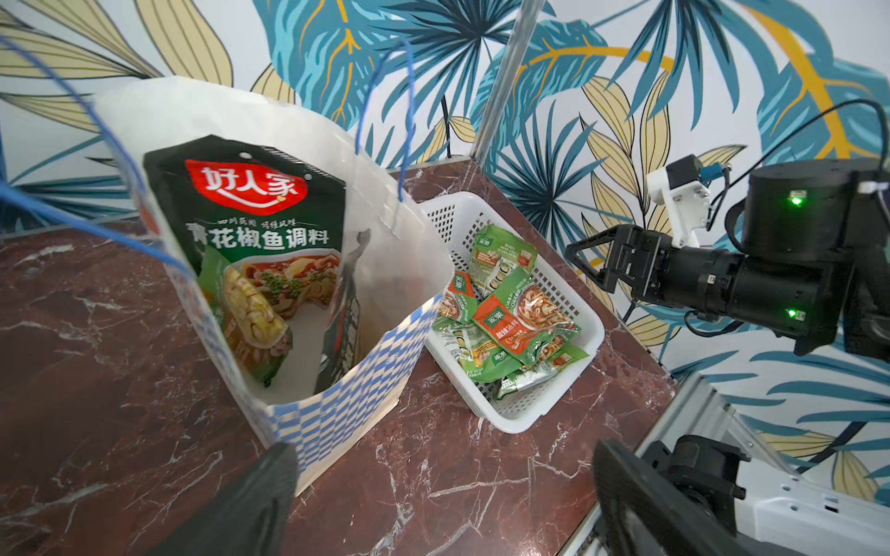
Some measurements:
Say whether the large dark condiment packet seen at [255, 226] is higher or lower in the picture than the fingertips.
In the picture, the large dark condiment packet seen at [255, 226] appears higher than the fingertips.
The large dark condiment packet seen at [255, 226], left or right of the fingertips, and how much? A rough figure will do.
Close to 8 inches to the left.
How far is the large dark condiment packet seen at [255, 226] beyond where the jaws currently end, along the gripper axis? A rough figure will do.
About 11 inches along the axis.
